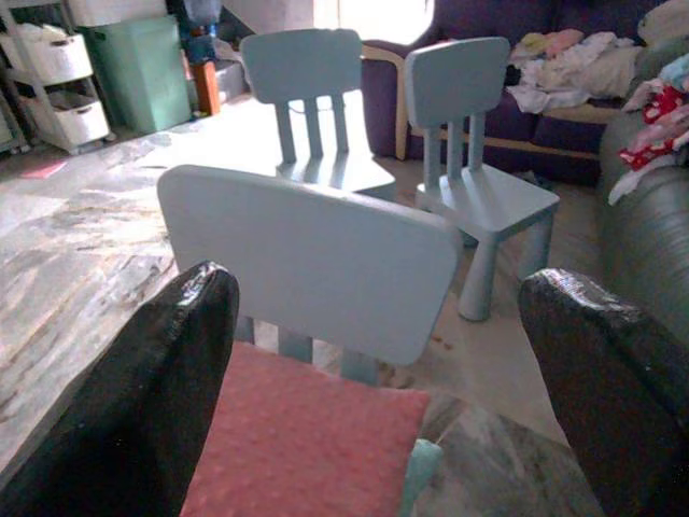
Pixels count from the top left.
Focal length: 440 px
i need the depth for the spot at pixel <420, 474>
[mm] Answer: 495 millimeters
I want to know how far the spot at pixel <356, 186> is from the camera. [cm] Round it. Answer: 121 centimeters
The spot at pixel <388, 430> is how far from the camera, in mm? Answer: 447 millimeters
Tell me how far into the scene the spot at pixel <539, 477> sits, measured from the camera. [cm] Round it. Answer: 86 centimeters
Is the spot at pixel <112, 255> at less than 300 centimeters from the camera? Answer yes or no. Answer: yes
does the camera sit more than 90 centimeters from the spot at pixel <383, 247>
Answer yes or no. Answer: no
